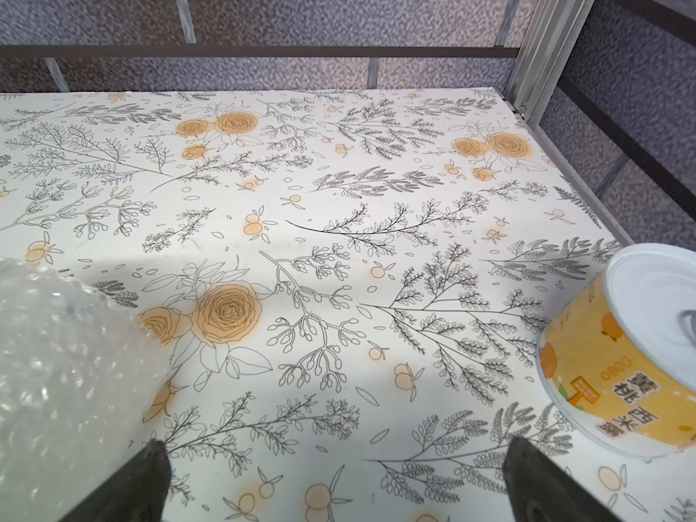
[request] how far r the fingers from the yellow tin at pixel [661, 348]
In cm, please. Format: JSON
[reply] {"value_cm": 13.5}
